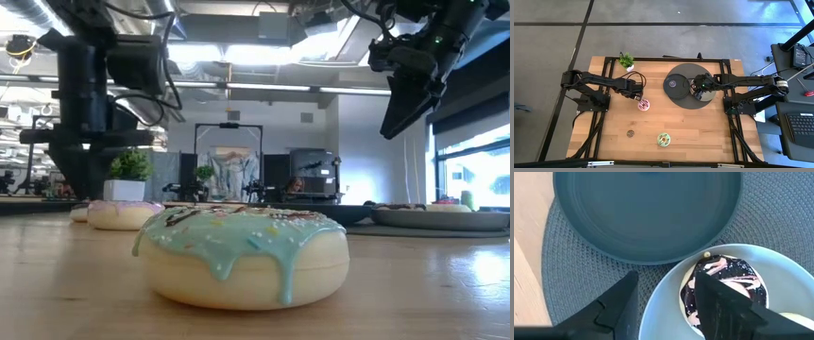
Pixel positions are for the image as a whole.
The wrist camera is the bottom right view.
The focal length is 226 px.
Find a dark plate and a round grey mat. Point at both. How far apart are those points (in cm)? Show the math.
Dark plate: pixel (585, 222), depth ≈ 23.6 cm
Round grey mat: pixel (773, 215), depth ≈ 25.7 cm
Gap across the image ≈ 20.9 cm
Depth gap = 25.7 - 23.6 = 2.1 cm
Total distance = sqrt(gap across the image^2 + depth gap^2) = sqrt(20.9^2 + 2.1^2) = 21.0 cm
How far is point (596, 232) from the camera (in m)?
0.236
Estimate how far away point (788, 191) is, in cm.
26.3
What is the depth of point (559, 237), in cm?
24.7
